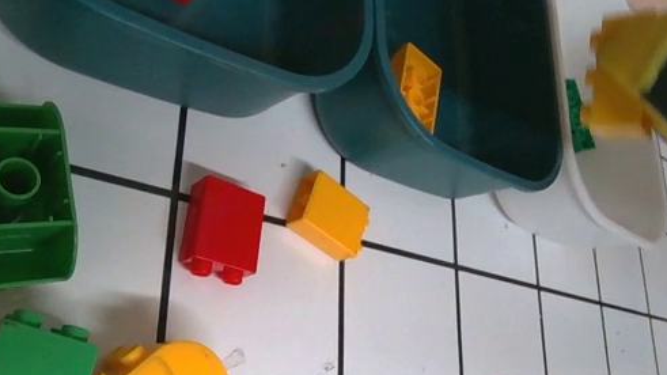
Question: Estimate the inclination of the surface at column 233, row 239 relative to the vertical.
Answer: Approx. 90°

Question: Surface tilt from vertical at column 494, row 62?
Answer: Approx. 5°

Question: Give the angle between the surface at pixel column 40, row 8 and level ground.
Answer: Approx. 80°

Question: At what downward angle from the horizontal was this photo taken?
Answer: Approx. 45°

